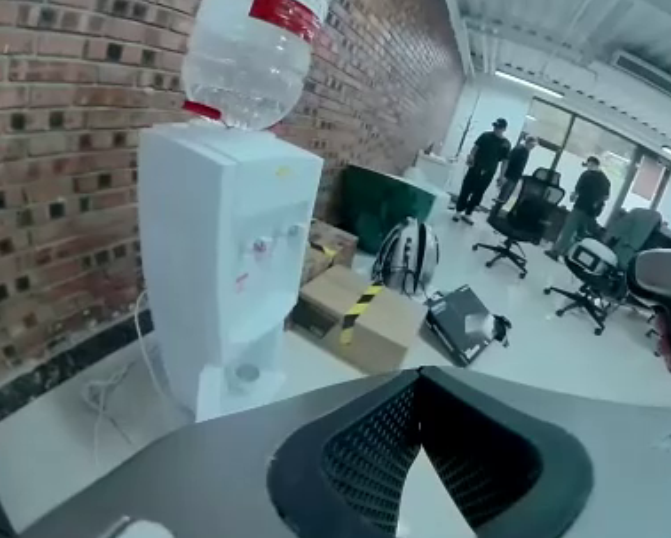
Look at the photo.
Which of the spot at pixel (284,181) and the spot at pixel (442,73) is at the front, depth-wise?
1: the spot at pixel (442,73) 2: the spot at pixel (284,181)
2
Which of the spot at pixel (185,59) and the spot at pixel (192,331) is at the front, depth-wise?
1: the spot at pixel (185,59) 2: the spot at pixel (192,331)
1
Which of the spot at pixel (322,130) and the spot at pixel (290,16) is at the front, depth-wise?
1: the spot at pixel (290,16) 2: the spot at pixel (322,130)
1
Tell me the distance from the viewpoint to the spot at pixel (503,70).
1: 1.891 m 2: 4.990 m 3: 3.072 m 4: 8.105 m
3
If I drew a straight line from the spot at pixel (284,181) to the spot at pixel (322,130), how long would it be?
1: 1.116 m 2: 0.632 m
1
